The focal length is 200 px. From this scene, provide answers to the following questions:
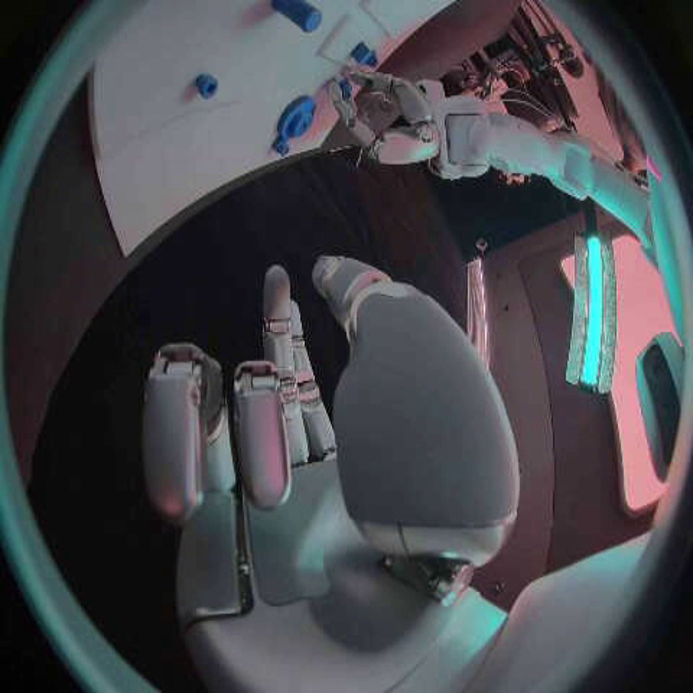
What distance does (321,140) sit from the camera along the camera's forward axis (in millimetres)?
320

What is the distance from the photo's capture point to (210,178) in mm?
166

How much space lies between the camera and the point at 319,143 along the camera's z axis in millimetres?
327

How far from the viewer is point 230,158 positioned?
0.169 m

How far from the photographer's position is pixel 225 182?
20.0 cm

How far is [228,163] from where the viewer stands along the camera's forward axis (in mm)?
175
